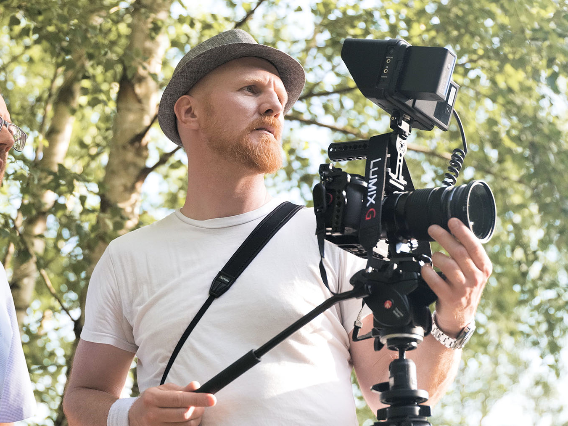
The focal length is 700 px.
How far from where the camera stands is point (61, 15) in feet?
16.8

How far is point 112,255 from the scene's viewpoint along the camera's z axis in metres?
2.70

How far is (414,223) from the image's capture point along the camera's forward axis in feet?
6.16

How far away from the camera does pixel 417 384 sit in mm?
2156

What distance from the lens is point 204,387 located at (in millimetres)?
2003

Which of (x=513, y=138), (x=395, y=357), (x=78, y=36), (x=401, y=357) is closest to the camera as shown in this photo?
(x=401, y=357)

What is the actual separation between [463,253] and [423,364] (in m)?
0.52

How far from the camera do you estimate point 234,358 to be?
2266mm

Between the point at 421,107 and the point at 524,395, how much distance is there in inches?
805

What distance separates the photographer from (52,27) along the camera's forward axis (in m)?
5.24

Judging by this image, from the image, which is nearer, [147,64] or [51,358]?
[147,64]

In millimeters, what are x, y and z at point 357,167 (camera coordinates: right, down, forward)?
(739, -464, 7155)

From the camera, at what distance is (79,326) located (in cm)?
464

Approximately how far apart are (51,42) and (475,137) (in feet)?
13.0

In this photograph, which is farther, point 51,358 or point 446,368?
point 51,358

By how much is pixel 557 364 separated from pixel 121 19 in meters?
4.82

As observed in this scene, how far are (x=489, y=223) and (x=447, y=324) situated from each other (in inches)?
11.9

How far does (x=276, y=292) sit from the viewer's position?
7.75 feet

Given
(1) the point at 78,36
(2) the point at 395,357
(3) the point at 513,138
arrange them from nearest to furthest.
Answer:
(2) the point at 395,357 < (1) the point at 78,36 < (3) the point at 513,138

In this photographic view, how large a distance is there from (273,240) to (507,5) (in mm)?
4489

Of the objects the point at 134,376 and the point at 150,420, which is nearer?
the point at 150,420

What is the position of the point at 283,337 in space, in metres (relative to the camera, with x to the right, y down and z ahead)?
(0.00, 0.35, 1.95)

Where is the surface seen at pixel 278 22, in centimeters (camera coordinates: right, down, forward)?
(-6, -219, 808)
